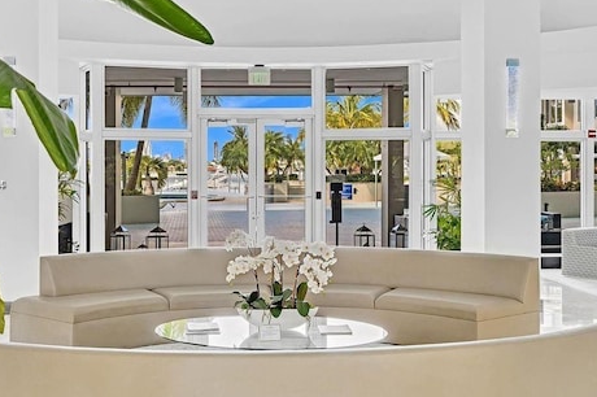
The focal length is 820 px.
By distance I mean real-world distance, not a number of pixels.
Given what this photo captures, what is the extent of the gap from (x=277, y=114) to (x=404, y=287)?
5.68 m

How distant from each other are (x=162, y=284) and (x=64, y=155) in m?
4.40

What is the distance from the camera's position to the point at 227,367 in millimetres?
2954

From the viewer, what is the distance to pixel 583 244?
1133 centimetres

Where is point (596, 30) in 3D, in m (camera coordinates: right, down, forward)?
(3.87, -2.19, 10.89)

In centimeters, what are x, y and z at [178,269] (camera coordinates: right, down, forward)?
(-100, 59, 680)

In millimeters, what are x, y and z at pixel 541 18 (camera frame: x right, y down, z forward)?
(3011, -2229, 10325)

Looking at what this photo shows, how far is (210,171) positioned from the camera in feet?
39.5

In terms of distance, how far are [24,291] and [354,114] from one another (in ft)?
20.4

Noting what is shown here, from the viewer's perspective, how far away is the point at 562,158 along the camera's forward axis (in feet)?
42.4

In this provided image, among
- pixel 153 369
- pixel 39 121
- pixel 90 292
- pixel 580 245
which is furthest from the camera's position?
pixel 580 245

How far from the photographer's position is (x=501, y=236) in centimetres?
711

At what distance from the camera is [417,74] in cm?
1191

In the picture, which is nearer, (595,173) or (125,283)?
(125,283)

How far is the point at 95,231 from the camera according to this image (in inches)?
459

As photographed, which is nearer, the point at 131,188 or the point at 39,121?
the point at 39,121

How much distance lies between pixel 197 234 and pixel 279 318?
6.85m

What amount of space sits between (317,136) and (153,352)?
30.1 feet

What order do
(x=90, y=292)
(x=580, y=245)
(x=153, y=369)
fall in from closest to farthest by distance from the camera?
1. (x=153, y=369)
2. (x=90, y=292)
3. (x=580, y=245)

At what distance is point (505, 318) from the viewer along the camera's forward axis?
236 inches

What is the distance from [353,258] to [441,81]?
5358 mm

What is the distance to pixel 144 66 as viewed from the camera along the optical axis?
11.9 meters
